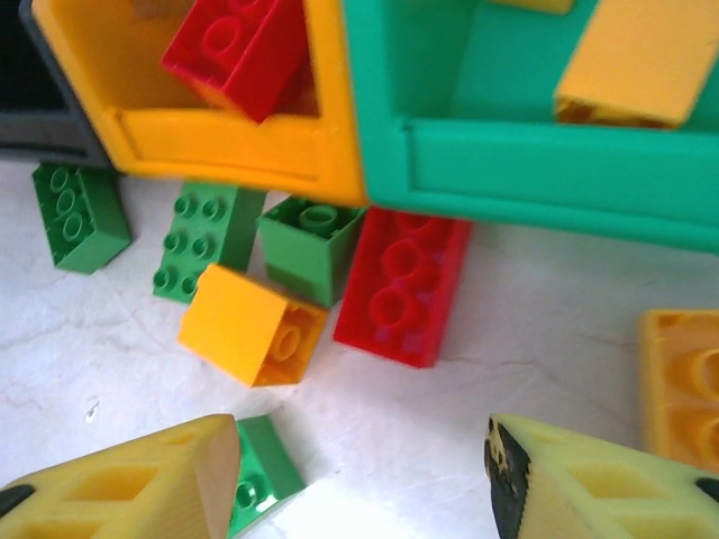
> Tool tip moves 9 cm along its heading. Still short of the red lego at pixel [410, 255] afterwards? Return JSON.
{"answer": false}
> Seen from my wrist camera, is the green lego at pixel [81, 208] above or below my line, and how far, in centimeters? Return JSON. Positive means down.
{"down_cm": -0.3}
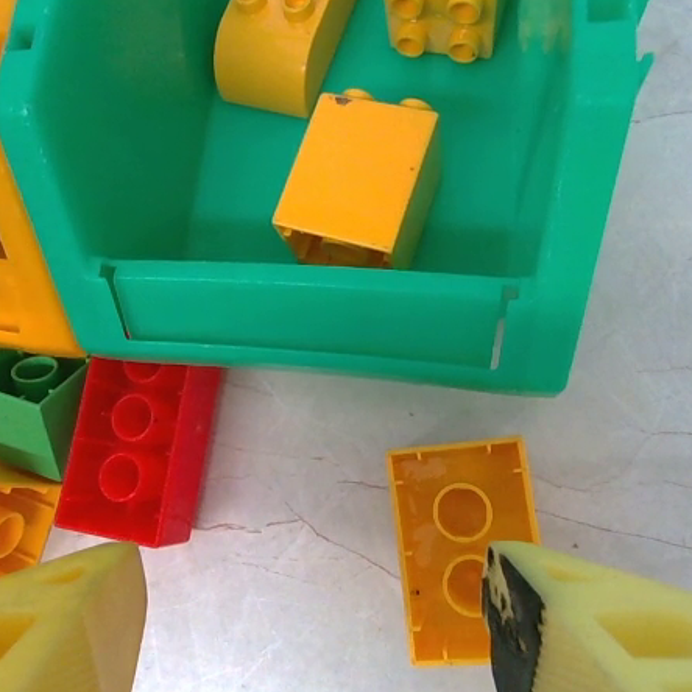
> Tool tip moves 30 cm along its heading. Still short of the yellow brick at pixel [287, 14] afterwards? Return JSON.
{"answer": false}
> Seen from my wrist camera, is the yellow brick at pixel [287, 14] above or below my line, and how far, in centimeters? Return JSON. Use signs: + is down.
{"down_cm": -8.0}
